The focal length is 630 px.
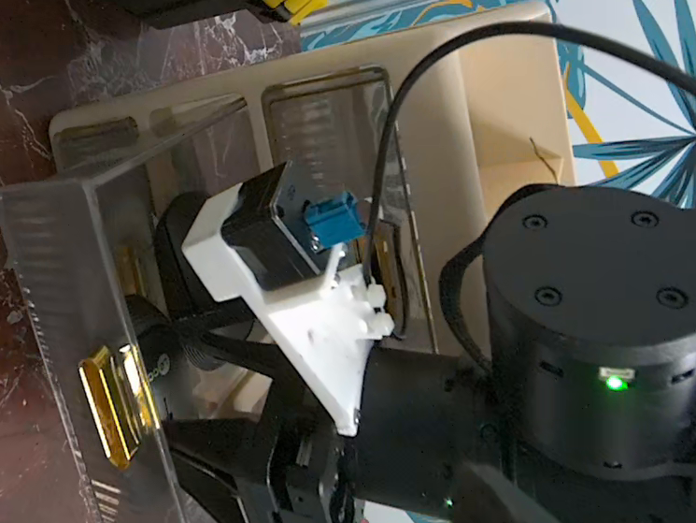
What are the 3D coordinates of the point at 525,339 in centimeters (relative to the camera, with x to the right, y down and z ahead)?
(4.6, 1.8, 20.8)

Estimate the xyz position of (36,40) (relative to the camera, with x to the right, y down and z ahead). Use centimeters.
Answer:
(-20.4, -13.6, 37.0)

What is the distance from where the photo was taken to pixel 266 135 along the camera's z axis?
341mm

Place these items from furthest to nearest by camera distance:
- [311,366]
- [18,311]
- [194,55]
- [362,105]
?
[194,55]
[18,311]
[362,105]
[311,366]

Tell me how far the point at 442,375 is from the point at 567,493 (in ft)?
0.161

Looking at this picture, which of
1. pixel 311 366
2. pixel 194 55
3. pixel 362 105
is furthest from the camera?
pixel 194 55

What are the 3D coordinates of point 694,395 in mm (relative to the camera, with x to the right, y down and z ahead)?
(85, 30, 211)

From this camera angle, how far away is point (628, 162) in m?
0.911

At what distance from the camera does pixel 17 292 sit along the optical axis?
349 mm

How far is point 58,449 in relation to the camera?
38.4 centimetres

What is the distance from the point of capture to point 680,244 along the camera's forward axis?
0.216 m

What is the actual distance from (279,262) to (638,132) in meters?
0.788

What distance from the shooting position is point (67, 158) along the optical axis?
38.1 cm

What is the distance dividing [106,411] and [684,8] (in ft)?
2.889

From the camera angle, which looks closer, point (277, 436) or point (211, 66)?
point (277, 436)

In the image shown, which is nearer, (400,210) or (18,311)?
(400,210)

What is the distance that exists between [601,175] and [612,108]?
8.1 cm

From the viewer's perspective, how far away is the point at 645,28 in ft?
2.980

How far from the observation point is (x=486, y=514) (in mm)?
103

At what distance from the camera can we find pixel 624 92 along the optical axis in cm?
91.0

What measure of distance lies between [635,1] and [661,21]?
0.122ft

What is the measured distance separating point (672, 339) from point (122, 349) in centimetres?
18.5

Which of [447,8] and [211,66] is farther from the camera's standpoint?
[447,8]
